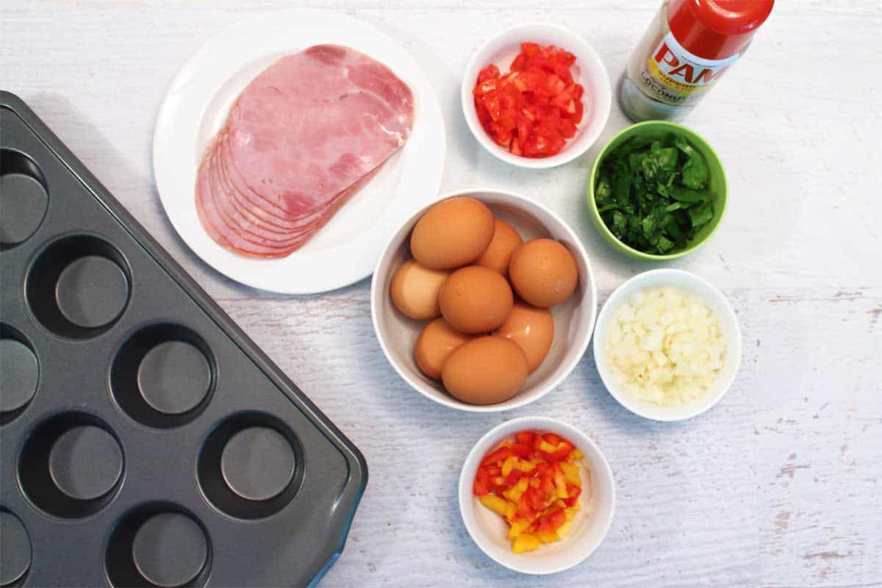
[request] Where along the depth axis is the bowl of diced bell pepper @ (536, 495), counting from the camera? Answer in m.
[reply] 0.630m
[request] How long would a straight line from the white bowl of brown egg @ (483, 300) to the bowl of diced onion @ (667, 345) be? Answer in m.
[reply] 0.140m
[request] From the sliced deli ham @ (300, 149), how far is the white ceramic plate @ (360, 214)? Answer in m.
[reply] 0.061m
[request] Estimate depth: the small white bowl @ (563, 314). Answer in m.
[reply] 0.654m
